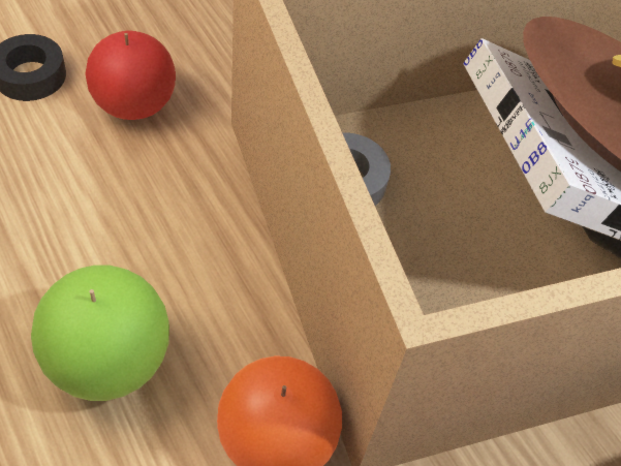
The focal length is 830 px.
Depth of the box at pixel (572, 162) from the viewer? [m]
Answer: 0.480
How far does the camera sit from the spot at (149, 385)? [m]
Answer: 0.531
From the camera, how far is the spot at (610, 252)? [m]
Answer: 0.623
